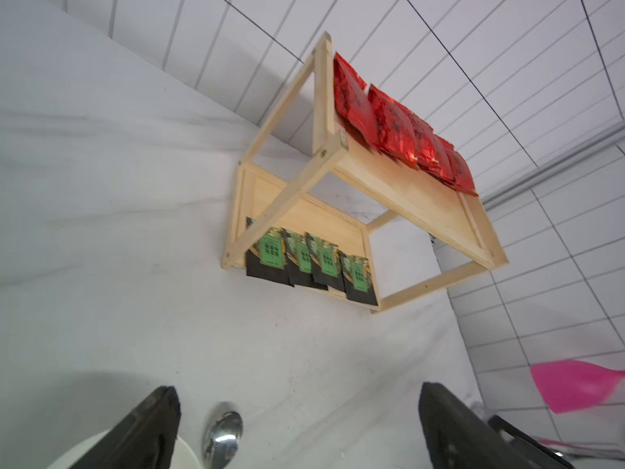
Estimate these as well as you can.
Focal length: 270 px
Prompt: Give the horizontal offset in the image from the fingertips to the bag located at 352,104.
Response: Best guess: 0.056 meters to the right.

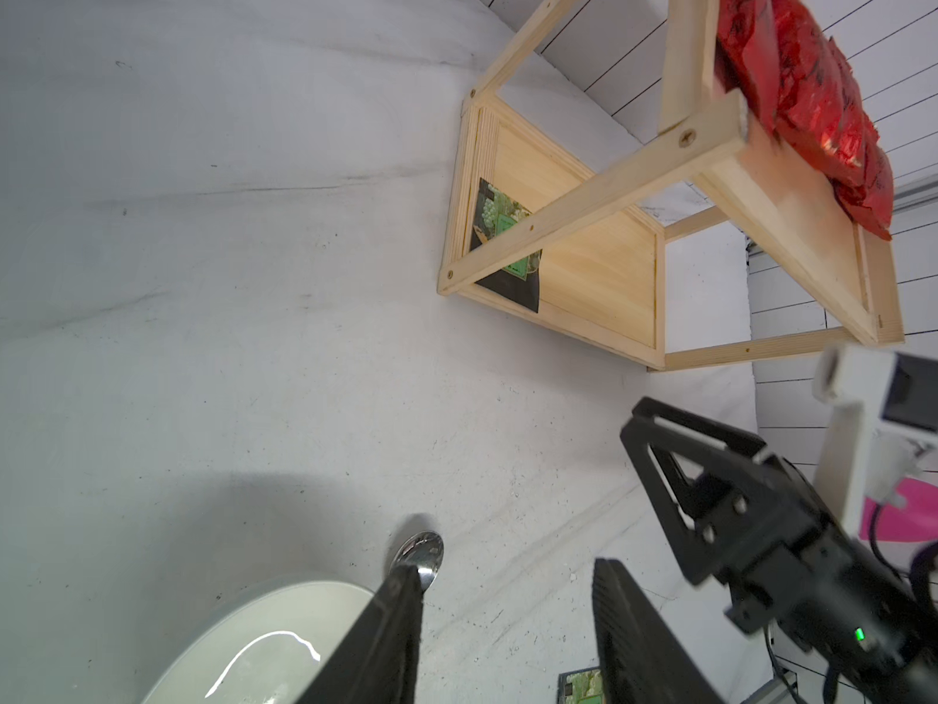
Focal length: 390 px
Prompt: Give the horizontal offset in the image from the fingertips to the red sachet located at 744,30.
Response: Best guess: 0.112 meters to the right.

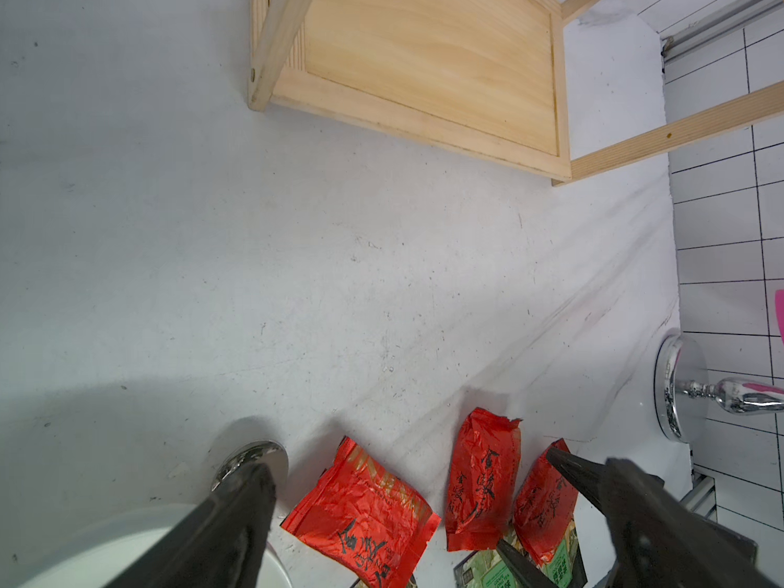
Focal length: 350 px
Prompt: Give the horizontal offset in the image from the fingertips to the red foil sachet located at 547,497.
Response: Best guess: 0.106 meters to the right.

